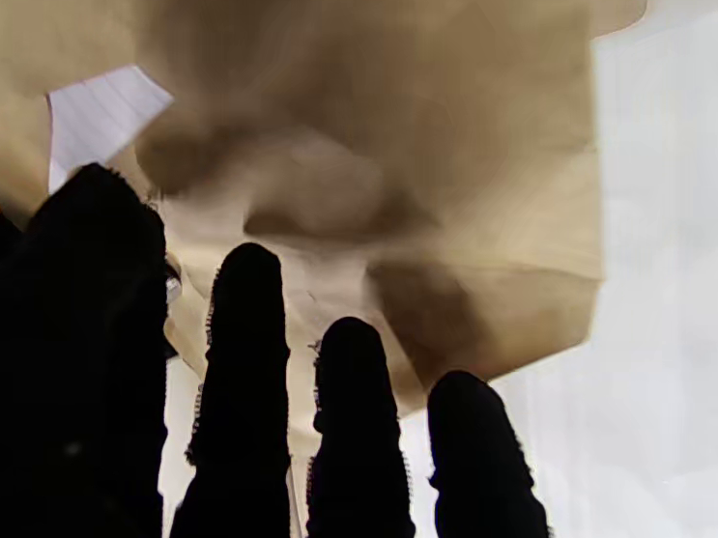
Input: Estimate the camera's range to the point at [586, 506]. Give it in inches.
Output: 20.7 in or so.
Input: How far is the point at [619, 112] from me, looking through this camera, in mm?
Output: That's 439 mm.
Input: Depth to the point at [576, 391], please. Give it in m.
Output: Depth: 0.507 m.
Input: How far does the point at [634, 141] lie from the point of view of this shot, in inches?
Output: Looks like 17.3 in.
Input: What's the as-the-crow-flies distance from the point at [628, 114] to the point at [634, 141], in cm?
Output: Estimated: 2.0 cm.
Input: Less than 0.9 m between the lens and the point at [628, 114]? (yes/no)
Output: Yes.
